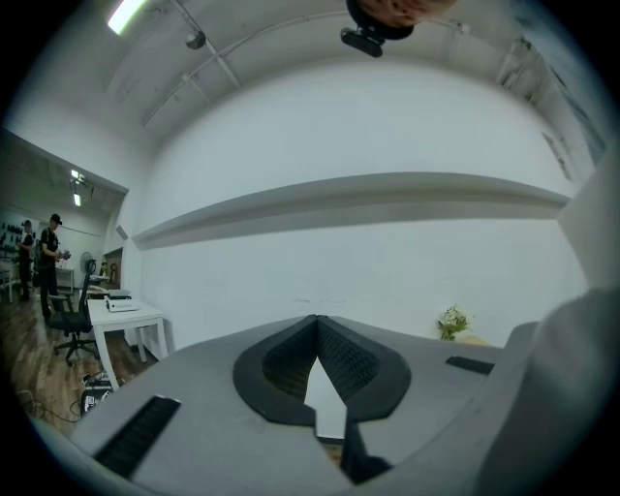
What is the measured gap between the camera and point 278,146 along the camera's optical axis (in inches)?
23.44

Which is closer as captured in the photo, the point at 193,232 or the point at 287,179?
the point at 287,179

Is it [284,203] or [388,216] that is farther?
[284,203]

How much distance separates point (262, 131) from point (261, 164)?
0.805 feet

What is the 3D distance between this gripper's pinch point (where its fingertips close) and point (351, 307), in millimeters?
543

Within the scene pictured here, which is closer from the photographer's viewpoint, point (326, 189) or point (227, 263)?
point (326, 189)

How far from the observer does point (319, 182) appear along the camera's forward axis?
1.812 ft

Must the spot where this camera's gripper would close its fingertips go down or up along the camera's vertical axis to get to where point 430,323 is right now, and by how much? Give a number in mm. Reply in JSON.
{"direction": "down", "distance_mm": 275}

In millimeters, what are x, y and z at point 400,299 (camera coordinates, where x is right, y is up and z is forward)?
(375, -221, 540)

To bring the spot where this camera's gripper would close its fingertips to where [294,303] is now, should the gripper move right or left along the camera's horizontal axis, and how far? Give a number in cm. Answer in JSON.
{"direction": "left", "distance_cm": 8.3}

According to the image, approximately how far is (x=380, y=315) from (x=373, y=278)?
0.529ft

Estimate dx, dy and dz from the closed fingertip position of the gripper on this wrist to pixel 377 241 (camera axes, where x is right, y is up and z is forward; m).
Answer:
(0.278, 0.078, 0.491)

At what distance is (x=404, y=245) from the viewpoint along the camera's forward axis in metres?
0.569

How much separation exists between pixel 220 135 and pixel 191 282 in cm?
105.2

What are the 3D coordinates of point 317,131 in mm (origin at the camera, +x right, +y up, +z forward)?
(27, 519, 552)

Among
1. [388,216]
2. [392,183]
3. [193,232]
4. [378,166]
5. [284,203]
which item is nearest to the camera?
[378,166]

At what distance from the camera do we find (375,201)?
2.056ft

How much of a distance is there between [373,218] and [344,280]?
0.305 meters

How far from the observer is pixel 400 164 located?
45.9 cm

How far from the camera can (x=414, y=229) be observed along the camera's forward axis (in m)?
0.566

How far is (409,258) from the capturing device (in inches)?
21.88

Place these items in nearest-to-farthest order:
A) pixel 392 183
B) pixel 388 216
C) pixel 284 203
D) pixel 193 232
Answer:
pixel 392 183
pixel 388 216
pixel 284 203
pixel 193 232

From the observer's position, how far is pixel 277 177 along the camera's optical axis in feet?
1.902

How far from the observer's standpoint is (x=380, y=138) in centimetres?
48.0

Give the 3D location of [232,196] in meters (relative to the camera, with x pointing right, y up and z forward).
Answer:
(-0.383, 0.248, 0.637)

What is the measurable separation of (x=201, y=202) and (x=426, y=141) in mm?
1141

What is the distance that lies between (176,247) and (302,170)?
3.784ft
